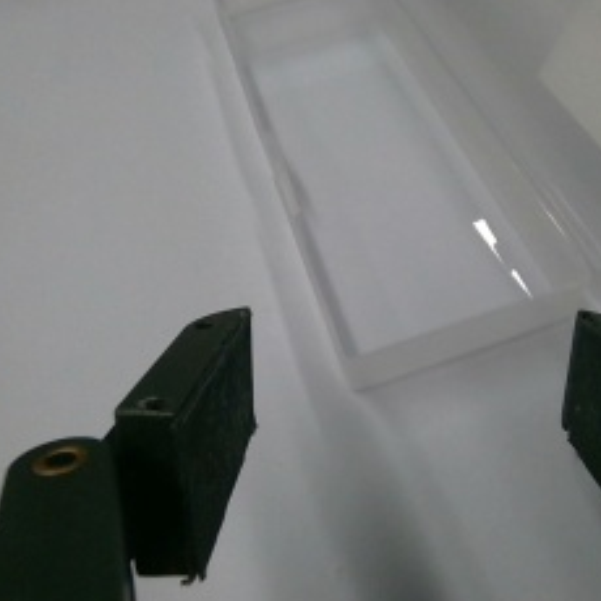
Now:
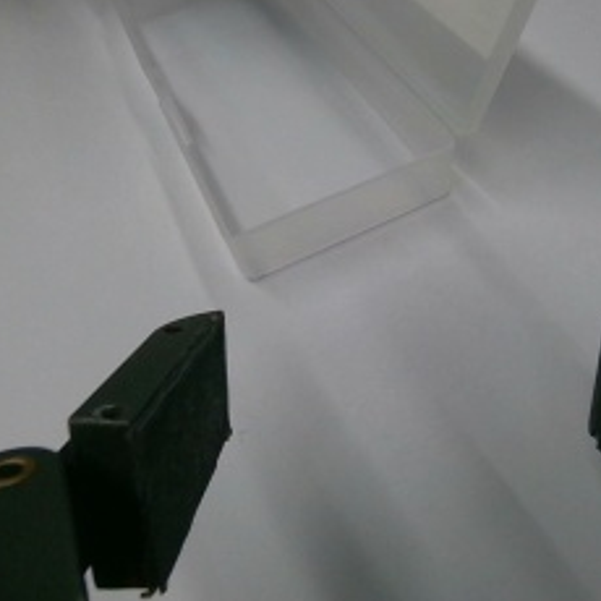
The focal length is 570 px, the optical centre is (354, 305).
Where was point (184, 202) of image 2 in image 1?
[288, 284]
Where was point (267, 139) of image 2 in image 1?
[379, 221]
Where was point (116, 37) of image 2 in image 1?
[225, 74]
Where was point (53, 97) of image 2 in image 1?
[159, 138]
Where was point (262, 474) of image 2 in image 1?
out of view
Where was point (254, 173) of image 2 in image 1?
[363, 260]
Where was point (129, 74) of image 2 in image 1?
[237, 120]
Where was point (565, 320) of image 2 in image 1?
out of view
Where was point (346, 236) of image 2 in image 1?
[459, 355]
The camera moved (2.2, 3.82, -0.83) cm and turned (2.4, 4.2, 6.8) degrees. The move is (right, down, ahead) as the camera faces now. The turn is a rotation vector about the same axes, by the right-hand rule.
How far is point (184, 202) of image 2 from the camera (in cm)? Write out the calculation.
In image 1: (288, 284)
Lens distortion: small
Corrected for the turn = (288, 284) rotated by (-2.4, -4.2, -6.8) degrees = (245, 318)
Shift in y = 318 - 202 = 116 px
Pixels from centre = 318 - 305 = 13 px
Depth = (focal length * move down - pixels from centre * move ahead) / shift = (570 * 3.82 - 13 * (-0.83)) / 116 = (2177.4 - (-10.79)) / 116 = 2188.19 / 116 = 18.9 cm
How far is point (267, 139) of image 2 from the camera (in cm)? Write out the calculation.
In image 1: (379, 221)
Lens distortion: small
Corrected for the turn = (379, 221) rotated by (-2.4, -4.2, -6.8) degrees = (329, 245)
Shift in y = 245 - 139 = 106 px
Pixels from centre = 245 - 305 = -60 px
Depth = (focal length * move down - pixels from centre * move ahead) / shift = (570 * 3.82 - (-60) * (-0.83)) / 106 = (2177.4 - 49.8) / 106 = 2127.6 / 106 = 20.1 cm
